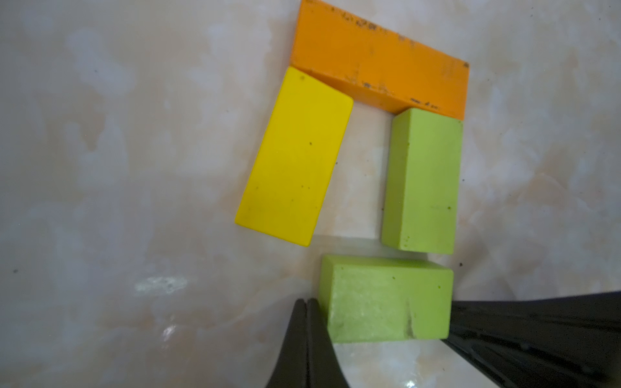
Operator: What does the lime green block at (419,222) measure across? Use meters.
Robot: Probably around 0.032 meters.
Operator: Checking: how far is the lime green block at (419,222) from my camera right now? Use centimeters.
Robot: I'd estimate 9.6 centimeters.
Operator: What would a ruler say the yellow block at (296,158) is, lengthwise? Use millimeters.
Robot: Probably 59 millimeters.
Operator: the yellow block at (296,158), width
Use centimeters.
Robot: 2.9 centimeters, roughly.
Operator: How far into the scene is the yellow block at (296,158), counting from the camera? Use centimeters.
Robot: Close to 8.4 centimeters.
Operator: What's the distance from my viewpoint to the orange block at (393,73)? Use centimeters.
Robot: Depth: 9.5 centimeters.
